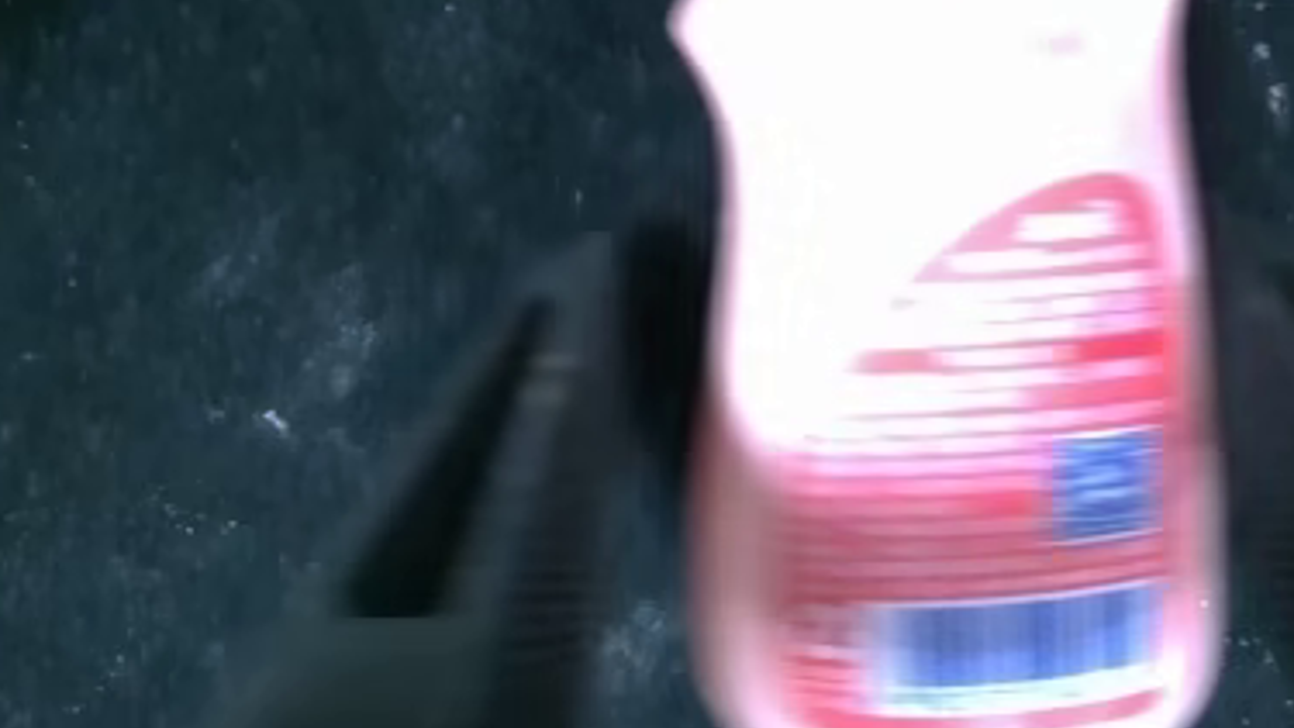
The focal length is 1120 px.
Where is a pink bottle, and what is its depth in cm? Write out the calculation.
Pixel: (957, 488)
Endpoints: (722, 236), (1195, 221)
Size in the image = sqrt((1195 - 722)^2 + (236 - 221)^2) = 473 px
Physical size: about 4.6 cm
Depth = focal length * physical size / size in the image = 1120 * 4.6 / 473 = 10.9 cm
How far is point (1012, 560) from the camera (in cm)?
10.0
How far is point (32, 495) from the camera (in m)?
0.130
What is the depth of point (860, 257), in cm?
10.1
